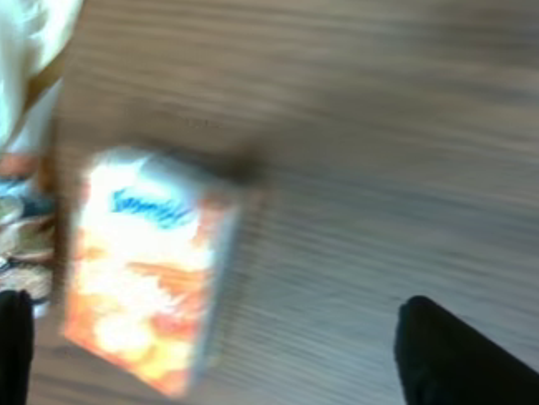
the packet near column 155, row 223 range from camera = 17 centimeters
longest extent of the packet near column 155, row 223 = 8 centimeters
